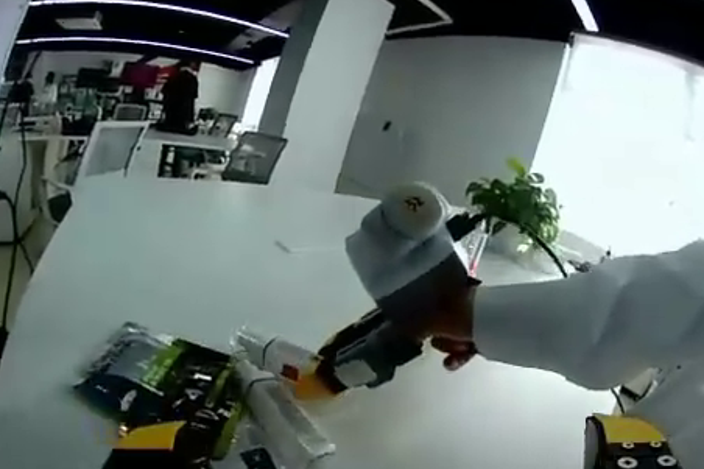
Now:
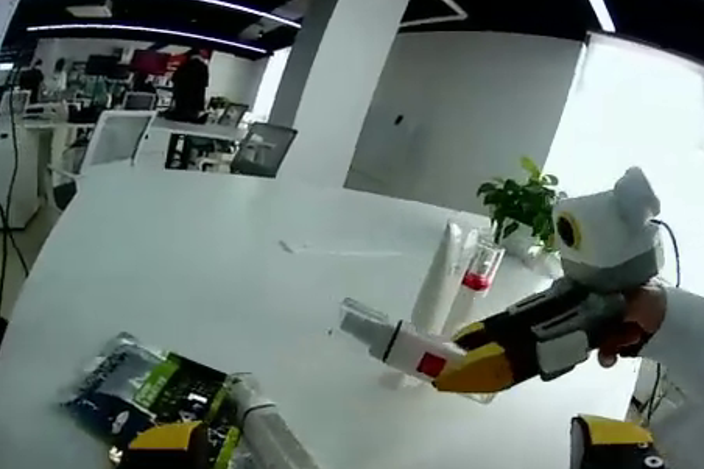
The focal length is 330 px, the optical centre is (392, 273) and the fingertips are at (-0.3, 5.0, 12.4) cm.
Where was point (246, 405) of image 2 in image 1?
[250, 379]
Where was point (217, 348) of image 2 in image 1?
[219, 333]
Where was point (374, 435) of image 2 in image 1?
[373, 404]
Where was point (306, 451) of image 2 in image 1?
[306, 417]
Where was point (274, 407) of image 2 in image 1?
[276, 379]
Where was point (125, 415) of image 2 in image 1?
[133, 393]
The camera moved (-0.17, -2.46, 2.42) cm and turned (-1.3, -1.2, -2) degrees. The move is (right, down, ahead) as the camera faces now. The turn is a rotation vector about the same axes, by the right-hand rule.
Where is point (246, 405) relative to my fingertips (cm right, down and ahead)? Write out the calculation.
In image 1: (250, 379)
Lens distortion: too large to triangulate
Depth: about 22.0 cm
Right of the camera: about -11.1 cm
Down from the camera: about 10.2 cm
From the fingertips = (right, down, depth) - fingertips = (-11.1, 10.2, 22.0) - (-0.3, 5.0, 12.4) = (-10.8, 5.2, 9.6) cm
Between the fingers? no
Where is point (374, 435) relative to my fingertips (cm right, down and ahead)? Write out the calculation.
In image 1: (373, 404)
Lens distortion: too large to triangulate
Depth: about 26.8 cm
Right of the camera: about -1.6 cm
Down from the camera: about 14.4 cm
From the fingertips = (right, down, depth) - fingertips = (-1.6, 14.4, 26.8) - (-0.3, 5.0, 12.4) = (-1.3, 9.4, 14.4) cm
Between the fingers? no
